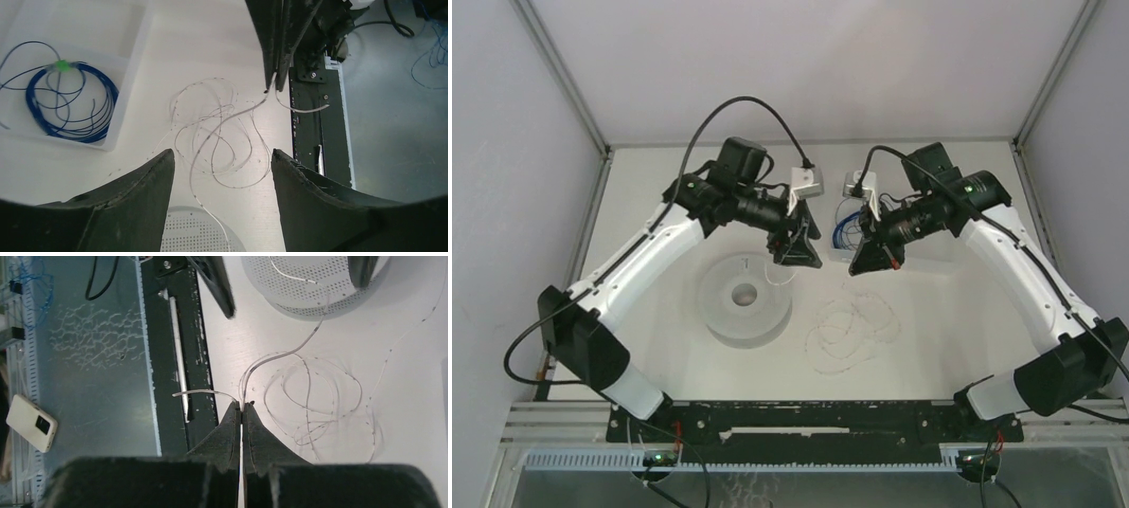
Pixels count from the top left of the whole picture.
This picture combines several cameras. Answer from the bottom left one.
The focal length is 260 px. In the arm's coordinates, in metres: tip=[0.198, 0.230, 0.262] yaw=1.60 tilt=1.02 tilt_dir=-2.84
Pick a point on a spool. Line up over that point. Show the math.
Spool: at (312, 275)
Where the gripper would land: (313, 401)
Error right in the picture ≈ 0.013 m
Error up in the picture ≈ 0.158 m
Picture right, in the arm's axes = (cos(yaw), sin(yaw)) = (cos(1.60), sin(1.60)) = (-0.029, 1.000)
Picture up, in the arm's axes = (-sin(yaw), cos(yaw)) = (-1.000, -0.029)
Move = error right · picture right + error up · picture up = 0.013 · (-0.029, 1.000) + 0.158 · (-1.000, -0.029) = (-0.158, 0.008) m
New position = tip + move = (0.198, 0.230) + (-0.158, 0.008) = (0.040, 0.238) m
Length of the move = √((-0.158)² + 0.008²) = 0.158 m
Lined up already (within 0.02 m)? 0.158 ≥ 0.02, so no
